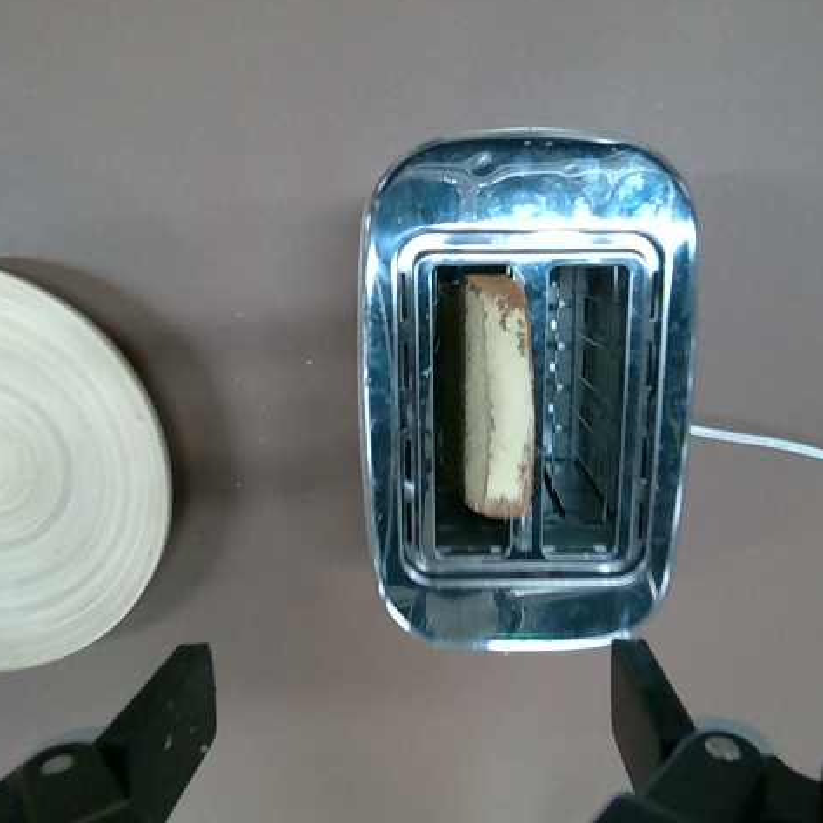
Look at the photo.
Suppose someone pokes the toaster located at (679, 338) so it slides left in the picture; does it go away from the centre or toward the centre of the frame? toward the centre
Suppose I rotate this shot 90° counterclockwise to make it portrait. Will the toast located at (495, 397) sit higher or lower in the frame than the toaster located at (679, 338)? lower
